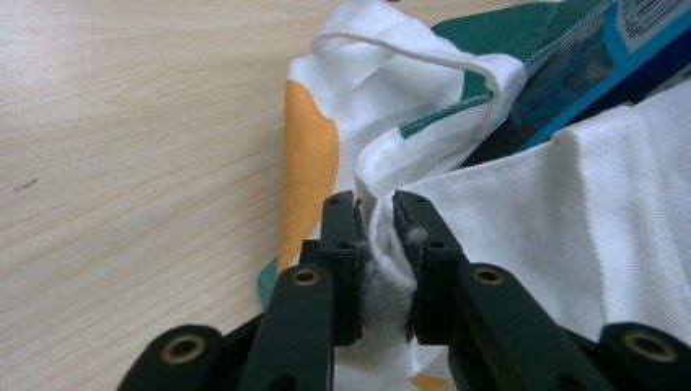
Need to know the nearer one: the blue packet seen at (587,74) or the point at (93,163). the blue packet seen at (587,74)
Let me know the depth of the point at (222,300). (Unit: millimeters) 173 millimetres
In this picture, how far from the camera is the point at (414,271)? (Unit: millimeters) 79 millimetres
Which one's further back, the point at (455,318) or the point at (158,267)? the point at (158,267)
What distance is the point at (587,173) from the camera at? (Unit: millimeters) 93 millimetres
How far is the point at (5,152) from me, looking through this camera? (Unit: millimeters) 168 millimetres
